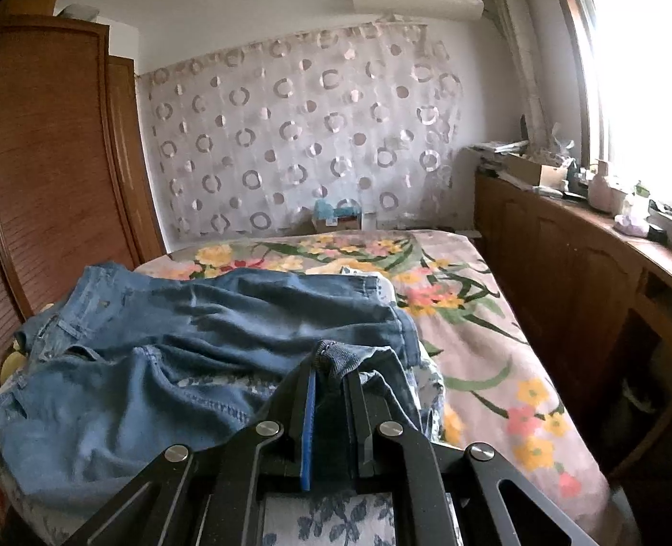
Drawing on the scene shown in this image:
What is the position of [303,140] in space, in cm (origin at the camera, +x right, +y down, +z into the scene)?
(-21.6, -90.4, 189.5)

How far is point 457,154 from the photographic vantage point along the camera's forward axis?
185.3cm

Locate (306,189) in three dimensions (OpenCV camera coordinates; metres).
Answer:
(-0.203, -0.586, 2.052)

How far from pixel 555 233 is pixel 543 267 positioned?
0.198 meters

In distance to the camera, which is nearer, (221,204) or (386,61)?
(386,61)

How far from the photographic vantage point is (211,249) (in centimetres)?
140.5

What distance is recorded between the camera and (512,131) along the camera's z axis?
1.746 m

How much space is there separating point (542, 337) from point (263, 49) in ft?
7.870

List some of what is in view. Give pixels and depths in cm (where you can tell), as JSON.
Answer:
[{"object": "wooden counter", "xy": [592, 269]}, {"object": "pants", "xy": [161, 354]}, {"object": "wooden wardrobe", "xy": [42, 162]}, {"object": "floral bedspread", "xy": [473, 317], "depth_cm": 79.9}]

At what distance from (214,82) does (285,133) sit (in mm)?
689

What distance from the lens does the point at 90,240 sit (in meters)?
0.938

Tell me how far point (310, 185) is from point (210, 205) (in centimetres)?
78.0

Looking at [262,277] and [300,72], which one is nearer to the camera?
[262,277]

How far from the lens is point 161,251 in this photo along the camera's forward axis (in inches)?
84.76

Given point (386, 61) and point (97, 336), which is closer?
point (97, 336)

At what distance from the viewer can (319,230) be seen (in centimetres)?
193.7

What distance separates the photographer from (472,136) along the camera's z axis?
179.3 centimetres

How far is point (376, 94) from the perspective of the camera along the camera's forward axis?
1.723m
